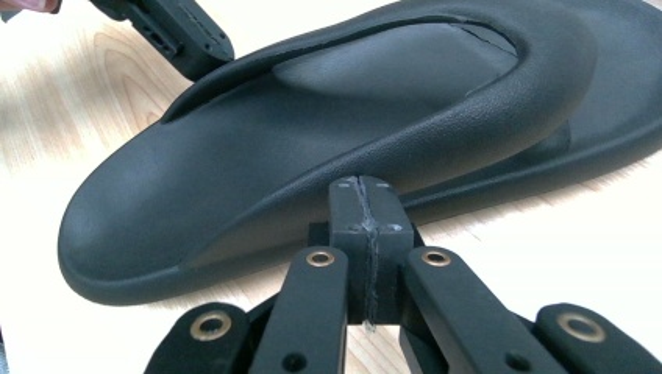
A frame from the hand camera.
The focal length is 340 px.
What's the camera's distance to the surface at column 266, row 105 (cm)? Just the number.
16.8
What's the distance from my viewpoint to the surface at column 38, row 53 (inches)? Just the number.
11.1
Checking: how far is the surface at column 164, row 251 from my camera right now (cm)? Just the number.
15.4
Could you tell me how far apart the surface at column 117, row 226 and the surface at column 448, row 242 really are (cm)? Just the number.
15.4
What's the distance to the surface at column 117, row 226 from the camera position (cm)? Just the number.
16.5
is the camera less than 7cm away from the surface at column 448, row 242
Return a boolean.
False
